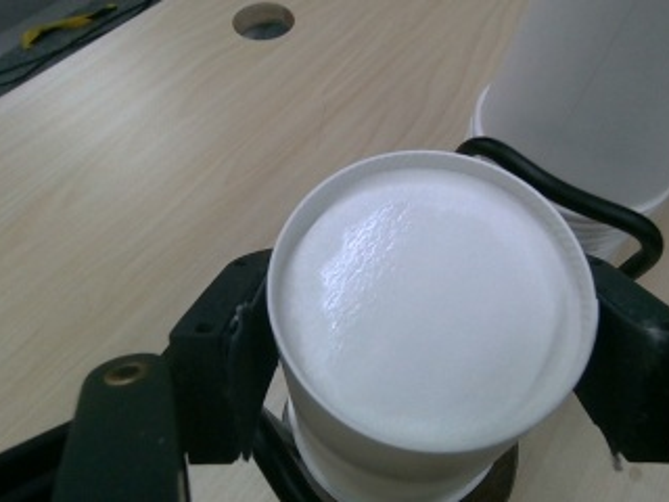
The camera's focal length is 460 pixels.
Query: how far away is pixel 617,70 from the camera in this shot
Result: 10.6 centimetres
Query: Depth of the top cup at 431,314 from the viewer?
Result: 7.5 centimetres
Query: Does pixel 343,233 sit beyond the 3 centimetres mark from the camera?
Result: yes
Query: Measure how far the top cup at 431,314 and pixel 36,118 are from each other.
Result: 34.1 centimetres
